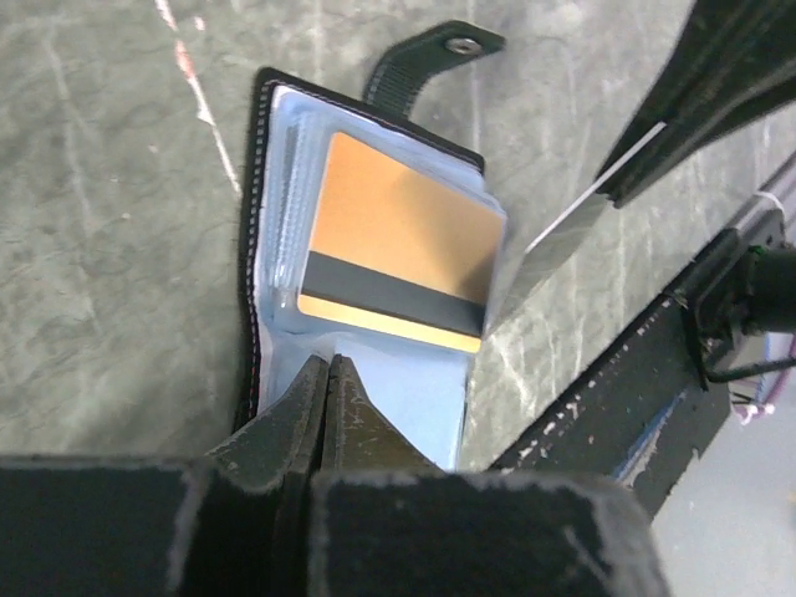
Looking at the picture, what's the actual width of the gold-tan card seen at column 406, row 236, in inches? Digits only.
2.1
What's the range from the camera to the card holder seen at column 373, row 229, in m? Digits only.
0.167
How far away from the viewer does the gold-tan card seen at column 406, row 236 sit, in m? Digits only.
0.175
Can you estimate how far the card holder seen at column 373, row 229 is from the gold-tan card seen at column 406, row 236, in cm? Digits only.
1.4
